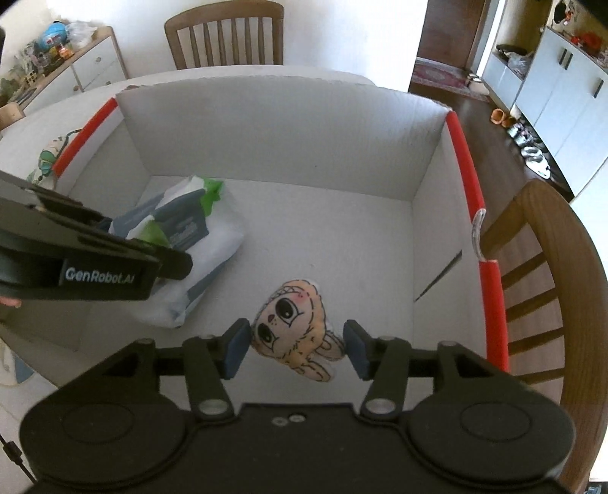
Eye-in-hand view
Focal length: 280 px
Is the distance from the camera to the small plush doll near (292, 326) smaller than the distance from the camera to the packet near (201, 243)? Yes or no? yes
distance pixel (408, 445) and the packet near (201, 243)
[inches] 6.8in
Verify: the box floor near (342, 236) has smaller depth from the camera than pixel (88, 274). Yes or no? no
